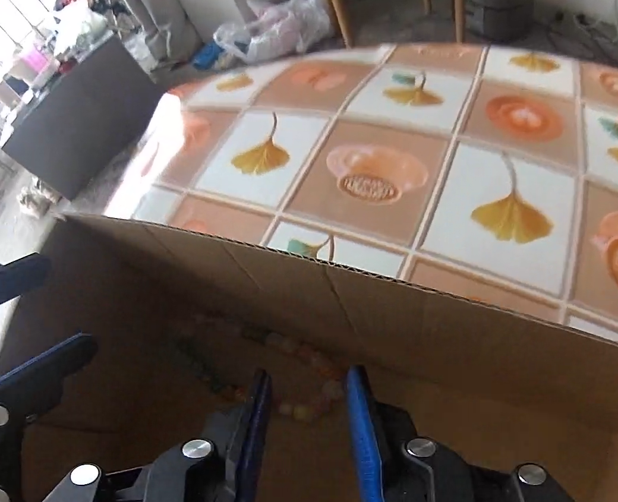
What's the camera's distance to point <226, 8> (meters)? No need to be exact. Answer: Somewhere near 1.18 m.
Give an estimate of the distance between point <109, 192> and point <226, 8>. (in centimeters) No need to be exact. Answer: That's roughly 83 cm.
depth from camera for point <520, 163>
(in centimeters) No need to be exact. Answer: The camera is 22 cm from point <520, 163>.
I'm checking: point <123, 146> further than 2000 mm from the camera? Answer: no
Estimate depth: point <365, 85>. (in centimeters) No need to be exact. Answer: 30 cm or so.
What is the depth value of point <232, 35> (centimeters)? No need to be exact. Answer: The camera is 110 cm from point <232, 35>.
